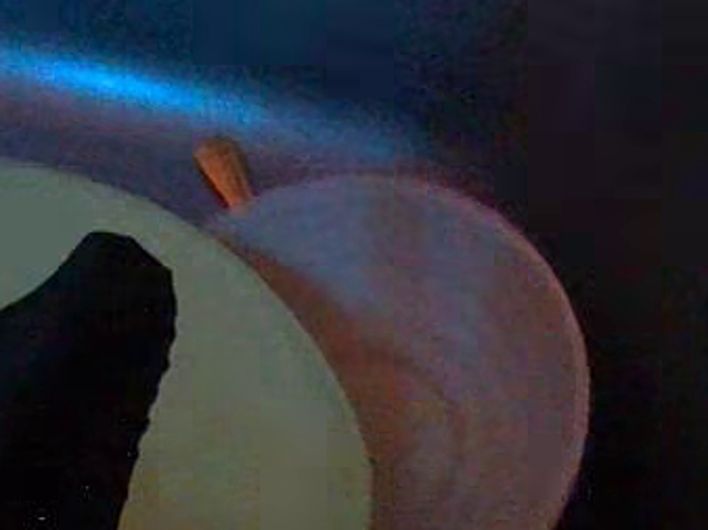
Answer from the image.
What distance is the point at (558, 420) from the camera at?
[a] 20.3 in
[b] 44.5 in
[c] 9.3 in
[c]
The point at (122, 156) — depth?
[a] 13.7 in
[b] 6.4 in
[a]
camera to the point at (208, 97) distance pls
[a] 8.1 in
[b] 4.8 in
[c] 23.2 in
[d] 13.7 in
[d]
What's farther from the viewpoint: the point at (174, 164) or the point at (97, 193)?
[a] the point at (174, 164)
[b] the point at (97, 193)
[a]
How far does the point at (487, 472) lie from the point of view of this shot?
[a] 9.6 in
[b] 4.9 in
[a]
